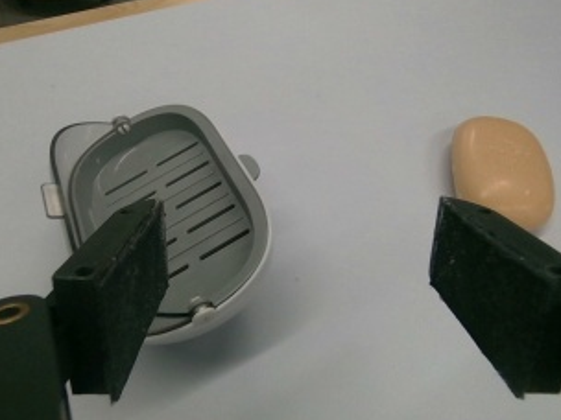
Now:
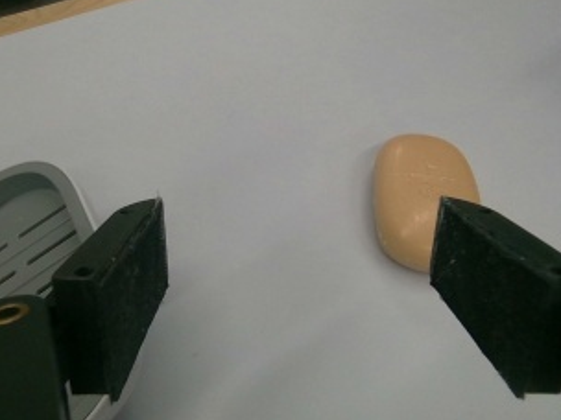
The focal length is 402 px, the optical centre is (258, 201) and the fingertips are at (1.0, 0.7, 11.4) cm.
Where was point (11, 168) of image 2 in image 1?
[154, 109]
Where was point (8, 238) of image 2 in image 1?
[148, 166]
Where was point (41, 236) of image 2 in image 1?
[176, 166]
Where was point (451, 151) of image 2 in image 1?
[524, 133]
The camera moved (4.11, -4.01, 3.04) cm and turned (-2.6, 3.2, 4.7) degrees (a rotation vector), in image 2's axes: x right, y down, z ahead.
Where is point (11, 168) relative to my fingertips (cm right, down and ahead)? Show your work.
Match in image 1: (154, 109)
Lens distortion: small
Corrected for the turn = (154, 109) rotated by (2.6, -3.2, -4.7) degrees = (120, 98)
Parallax in x = 120 − 11 = 109 px
Pixels from centre = 120 − 258 = -138 px
Depth = (focal length × move right − pixels from centre × move ahead) ÷ parallax = (402 × 4.11 − (-138) × 3.04) ÷ 109 = (1652.22 − (-419.52)) ÷ 109 = 2071.74 ÷ 109 = 19.0 cm
Right of the camera = (x − centre x) × depth ÷ focal length = (11 − 258) × 19.0 ÷ 402 = -11.7 cm
Down from the camera = (y − centre y) × depth ÷ focal length = (168 − 201) × 19.0 ÷ 402 = -1.6 cm
From the fingertips = (right, down, depth) − fingertips = (-11.7, -1.6, 19.0) − (1.0, 0.7, 11.4) = (-12.7, -2.3, 7.6) cm
Would closing now pinch that exact spot? no
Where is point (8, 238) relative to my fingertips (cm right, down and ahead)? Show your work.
Match in image 1: (148, 166)
Lens distortion: small
Corrected for the turn = (148, 166) rotated by (2.6, -3.2, -4.7) degrees = (120, 157)
Parallax in x = 120 − 8 = 112 px
Pixels from centre = 120 − 258 = -138 px
Depth = (focal length × move right − pixels from centre × move ahead) ÷ parallax = (402 × 4.11 − (-138) × 3.04) ÷ 112 = (1652.22 − (-419.52)) ÷ 112 = 2071.74 ÷ 112 = 18.5 cm
Right of the camera = (x − centre x) × depth ÷ focal length = (8 − 258) × 18.5 ÷ 402 = -11.5 cm
Down from the camera = (y − centre y) × depth ÷ focal length = (238 − 201) × 18.5 ÷ 402 = 1.7 cm
From the fingertips = (right, down, depth) − fingertips = (-11.5, 1.7, 18.5) − (1.0, 0.7, 11.4) = (-12.5, 1.0, 7.1) cm
Would closing now pinch that exact spot? no
